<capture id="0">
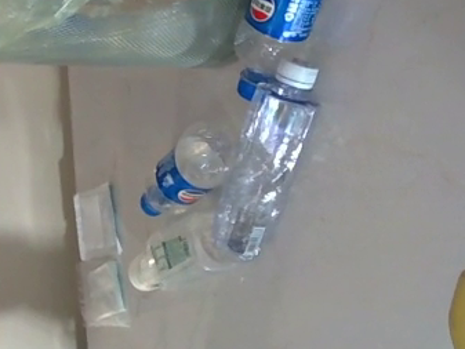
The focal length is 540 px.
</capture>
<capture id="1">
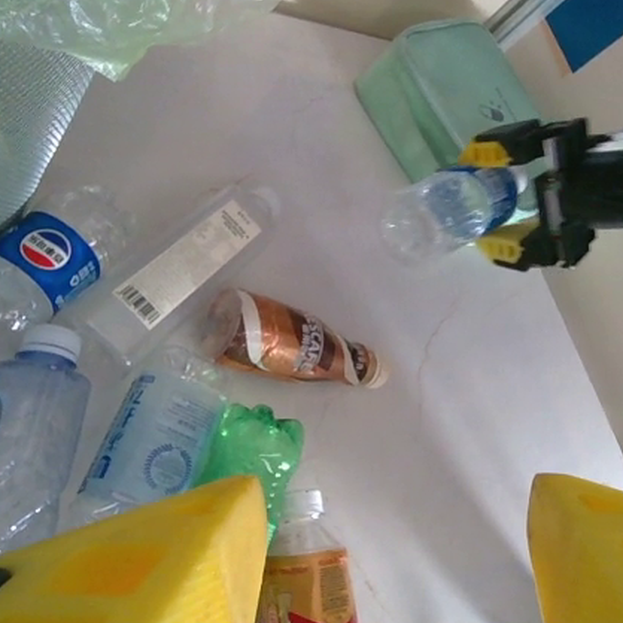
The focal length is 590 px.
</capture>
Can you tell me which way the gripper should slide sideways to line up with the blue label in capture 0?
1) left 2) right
2)
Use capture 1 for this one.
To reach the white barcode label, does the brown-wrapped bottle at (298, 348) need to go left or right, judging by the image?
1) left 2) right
1)
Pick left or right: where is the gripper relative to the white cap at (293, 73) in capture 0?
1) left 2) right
1)
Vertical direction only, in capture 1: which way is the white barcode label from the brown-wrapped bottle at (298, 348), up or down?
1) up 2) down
1)
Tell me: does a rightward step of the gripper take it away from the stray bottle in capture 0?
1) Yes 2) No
2)
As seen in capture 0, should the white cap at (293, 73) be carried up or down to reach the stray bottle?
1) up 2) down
2)
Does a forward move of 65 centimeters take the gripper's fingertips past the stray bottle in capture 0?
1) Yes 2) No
1)
